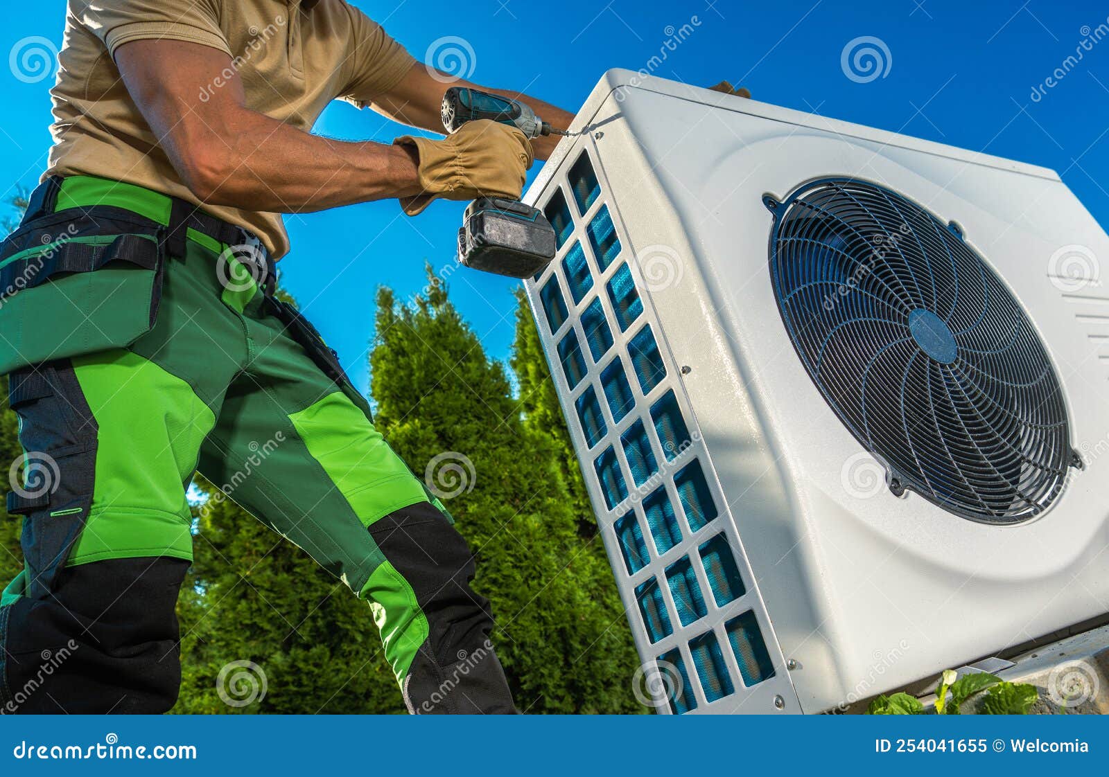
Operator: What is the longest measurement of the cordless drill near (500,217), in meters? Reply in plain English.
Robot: At full length, the cordless drill near (500,217) measures close to 0.18 m.
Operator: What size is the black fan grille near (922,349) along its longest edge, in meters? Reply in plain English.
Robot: Based on the photo, the length of the black fan grille near (922,349) is estimated at 0.50 m.
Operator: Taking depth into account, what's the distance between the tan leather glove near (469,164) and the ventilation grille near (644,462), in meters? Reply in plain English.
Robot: Measured point to point, the tan leather glove near (469,164) and the ventilation grille near (644,462) are 0.44 m apart.
